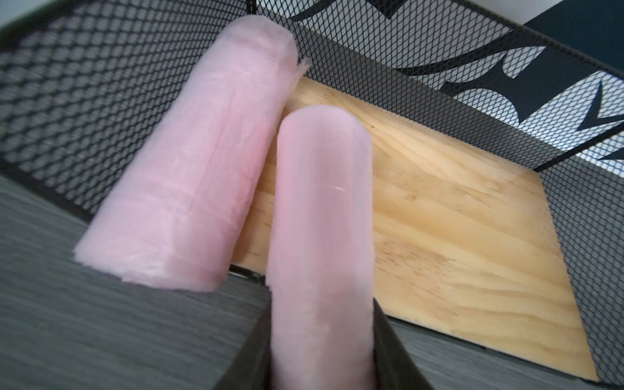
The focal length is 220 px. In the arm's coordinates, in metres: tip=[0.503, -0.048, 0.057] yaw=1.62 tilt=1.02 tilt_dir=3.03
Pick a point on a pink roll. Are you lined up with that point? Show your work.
Pink roll: at (161, 236)
Where the gripper would land, going straight down: (318, 310)
Error right in the picture ≈ -0.059 m
Error up in the picture ≈ 0.019 m
Picture right, in the arm's axes = (cos(yaw), sin(yaw)) = (cos(1.62), sin(1.62)) = (-0.049, 0.999)
Picture up, in the arm's axes = (-sin(yaw), cos(yaw)) = (-0.999, -0.049)
Move = error right × picture right + error up × picture up = -0.059 × (-0.049, 0.999) + 0.019 × (-0.999, -0.049) = (-0.016, -0.060) m
Goal = tip + move = (0.503, -0.048) + (-0.016, -0.060) = (0.487, -0.108) m
Distance to move = √((-0.016)² + (-0.060)²) = 0.062 m
Lined up (within 0.02 m)? 0.062 ≥ 0.02, so no
